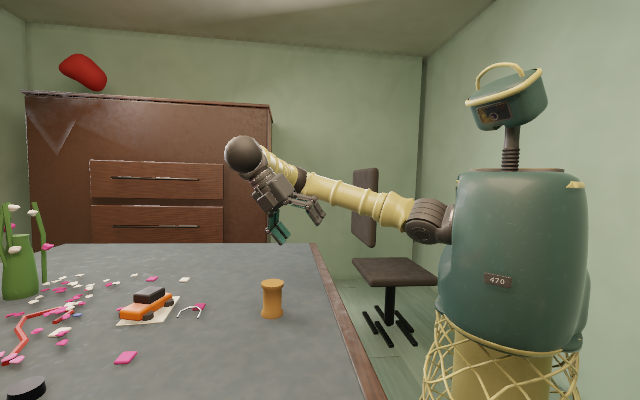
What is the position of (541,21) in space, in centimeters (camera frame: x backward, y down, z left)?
(-180.8, -118.8, -147.4)

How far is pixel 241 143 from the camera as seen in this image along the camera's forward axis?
59.6 cm

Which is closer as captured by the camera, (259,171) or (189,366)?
(259,171)

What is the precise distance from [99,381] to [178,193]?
1.864 meters

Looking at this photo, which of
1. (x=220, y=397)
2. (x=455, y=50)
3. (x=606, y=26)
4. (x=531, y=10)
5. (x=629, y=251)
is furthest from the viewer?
(x=455, y=50)

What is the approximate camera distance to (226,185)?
2.376 m

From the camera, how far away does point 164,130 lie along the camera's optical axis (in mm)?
2279

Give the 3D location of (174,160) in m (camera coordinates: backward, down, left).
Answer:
(-2.307, -0.336, 1.236)

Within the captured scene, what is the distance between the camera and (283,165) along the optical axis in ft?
2.901

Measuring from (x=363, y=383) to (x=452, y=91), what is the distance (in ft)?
9.521

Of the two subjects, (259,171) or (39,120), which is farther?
(39,120)

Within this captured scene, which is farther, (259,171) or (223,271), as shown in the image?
(223,271)

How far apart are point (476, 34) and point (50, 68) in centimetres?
416.3

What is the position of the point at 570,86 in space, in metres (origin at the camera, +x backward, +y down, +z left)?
(-1.615, -0.675, -1.490)

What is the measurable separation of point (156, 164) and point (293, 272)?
1.635m

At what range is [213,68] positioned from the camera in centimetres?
295.9

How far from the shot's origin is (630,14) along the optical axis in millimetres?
1337

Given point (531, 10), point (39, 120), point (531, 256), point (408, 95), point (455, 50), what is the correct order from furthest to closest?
point (408, 95) > point (455, 50) > point (39, 120) > point (531, 10) > point (531, 256)

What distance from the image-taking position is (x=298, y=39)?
9.544 ft

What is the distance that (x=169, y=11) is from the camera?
247.5 centimetres

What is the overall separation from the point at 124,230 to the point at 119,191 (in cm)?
32.8

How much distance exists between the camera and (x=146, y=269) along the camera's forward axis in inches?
55.41

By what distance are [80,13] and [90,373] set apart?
10.915 ft
